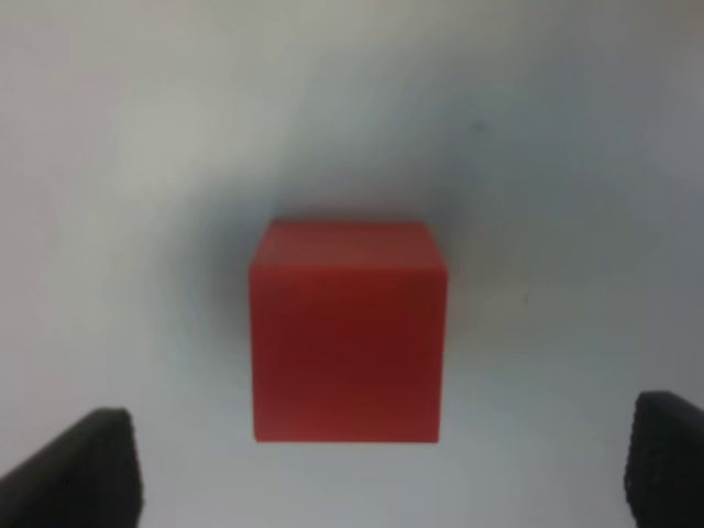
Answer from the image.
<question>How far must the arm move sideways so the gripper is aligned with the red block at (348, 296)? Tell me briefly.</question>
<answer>Looks like 0.3 centimetres left.</answer>
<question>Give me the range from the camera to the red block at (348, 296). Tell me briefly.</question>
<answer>Roughly 13.2 centimetres from the viewpoint.</answer>
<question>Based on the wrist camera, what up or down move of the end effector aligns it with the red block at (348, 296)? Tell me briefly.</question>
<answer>1.7 centimetres up.</answer>
